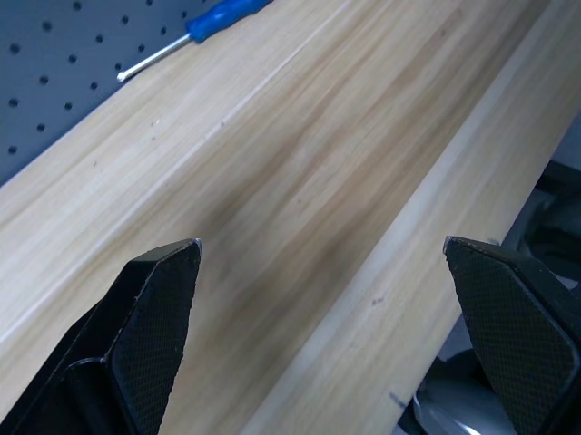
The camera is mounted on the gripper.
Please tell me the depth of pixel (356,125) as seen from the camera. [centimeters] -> 24.1 cm.
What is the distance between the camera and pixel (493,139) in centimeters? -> 22.5 cm.
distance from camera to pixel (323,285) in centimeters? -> 19.4 cm.
